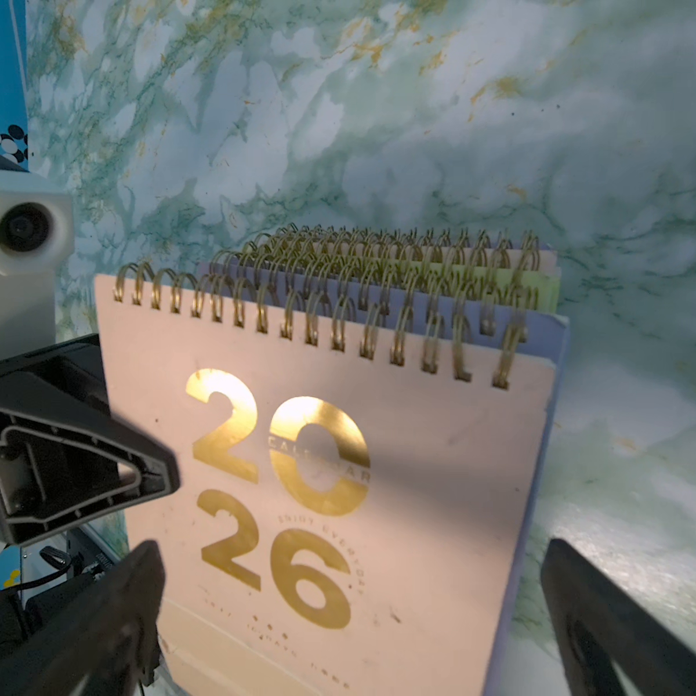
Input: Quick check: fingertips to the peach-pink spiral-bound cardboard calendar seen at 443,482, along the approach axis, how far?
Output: ~0.015 m
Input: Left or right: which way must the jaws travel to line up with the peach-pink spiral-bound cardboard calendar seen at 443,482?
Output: Right
